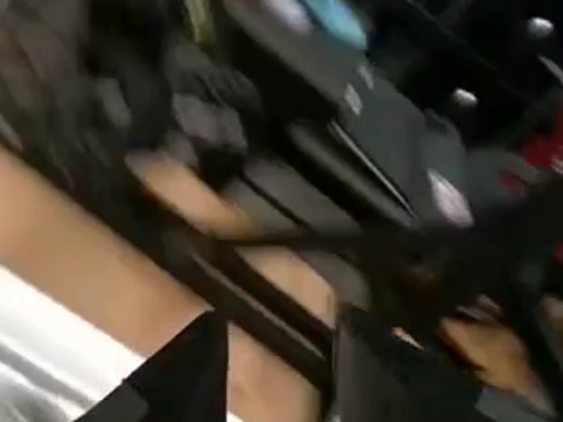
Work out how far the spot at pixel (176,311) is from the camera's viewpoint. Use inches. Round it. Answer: It's about 21 inches away.
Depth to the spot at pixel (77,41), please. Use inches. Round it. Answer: About 13 inches.
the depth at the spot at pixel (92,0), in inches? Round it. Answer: About 13 inches from the camera.
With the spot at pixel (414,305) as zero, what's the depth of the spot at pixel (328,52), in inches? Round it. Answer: By about 16 inches.
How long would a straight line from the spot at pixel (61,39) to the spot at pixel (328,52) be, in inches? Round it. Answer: That's roughly 26 inches.
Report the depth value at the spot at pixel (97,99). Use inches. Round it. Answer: I'd say 13 inches.
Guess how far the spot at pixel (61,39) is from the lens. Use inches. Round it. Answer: I'd estimate 13 inches.
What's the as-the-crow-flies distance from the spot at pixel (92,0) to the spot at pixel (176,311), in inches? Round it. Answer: Close to 12 inches.
